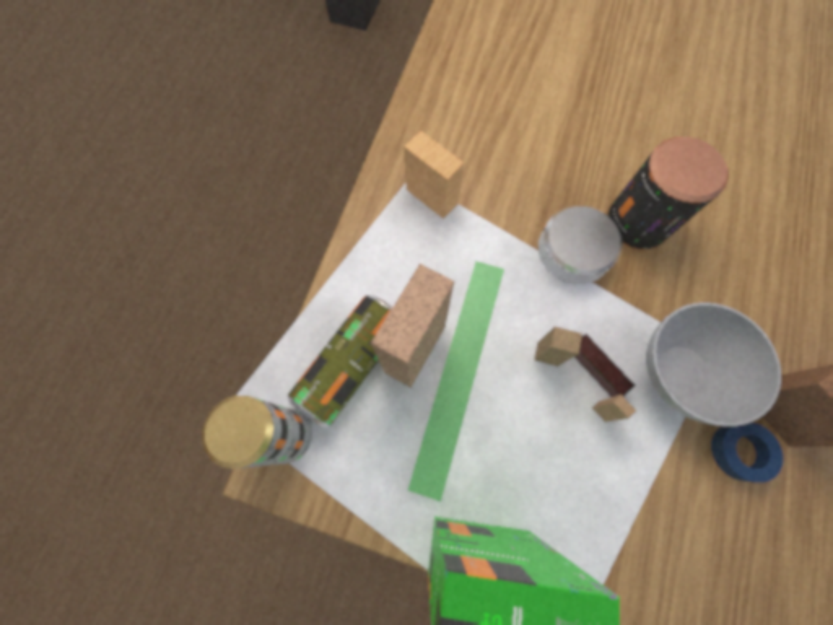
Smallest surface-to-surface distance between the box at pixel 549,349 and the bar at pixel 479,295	0.055m
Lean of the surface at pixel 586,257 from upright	90°
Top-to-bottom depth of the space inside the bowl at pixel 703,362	0.055m
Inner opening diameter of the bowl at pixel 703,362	0.113m
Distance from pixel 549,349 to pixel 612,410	0.085m
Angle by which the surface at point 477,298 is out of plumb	90°
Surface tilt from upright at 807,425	0°
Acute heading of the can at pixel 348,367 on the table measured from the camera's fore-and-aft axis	36°
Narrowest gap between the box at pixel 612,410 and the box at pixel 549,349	0.053m
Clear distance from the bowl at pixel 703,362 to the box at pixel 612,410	0.034m
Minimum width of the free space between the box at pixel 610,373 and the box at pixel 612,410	0.012m
